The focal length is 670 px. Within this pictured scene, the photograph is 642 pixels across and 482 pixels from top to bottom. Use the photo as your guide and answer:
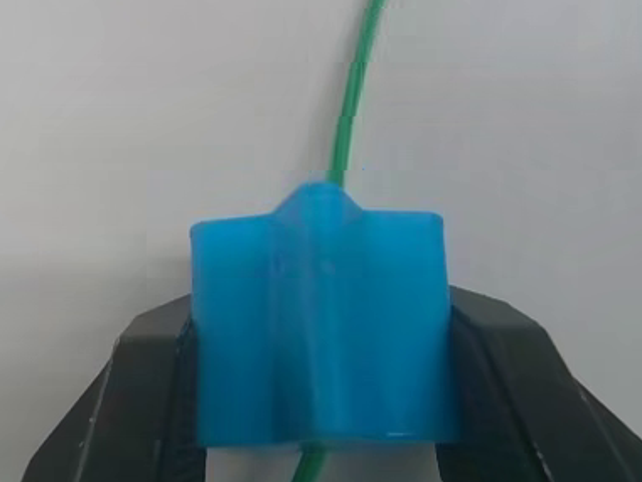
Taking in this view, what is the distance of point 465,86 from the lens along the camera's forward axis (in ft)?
0.38

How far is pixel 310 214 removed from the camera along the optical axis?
7.9 centimetres

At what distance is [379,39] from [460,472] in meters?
0.07

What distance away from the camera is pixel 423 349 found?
0.262 ft

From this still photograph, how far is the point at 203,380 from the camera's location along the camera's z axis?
0.08 meters

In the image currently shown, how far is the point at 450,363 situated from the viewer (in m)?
0.08

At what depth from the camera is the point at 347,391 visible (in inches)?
2.89

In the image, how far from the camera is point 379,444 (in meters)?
0.08

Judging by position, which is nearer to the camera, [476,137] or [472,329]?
[472,329]

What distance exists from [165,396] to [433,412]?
0.03m

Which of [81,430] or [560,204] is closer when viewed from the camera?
[81,430]

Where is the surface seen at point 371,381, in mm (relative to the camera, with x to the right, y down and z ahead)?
(5, 16, 75)

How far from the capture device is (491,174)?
0.374ft

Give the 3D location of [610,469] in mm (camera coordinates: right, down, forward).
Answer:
(27, 21, 64)

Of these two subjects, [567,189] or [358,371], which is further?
[567,189]

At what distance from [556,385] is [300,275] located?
0.03 m

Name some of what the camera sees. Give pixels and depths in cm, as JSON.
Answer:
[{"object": "blue block", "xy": [321, 327], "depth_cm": 7.6}]
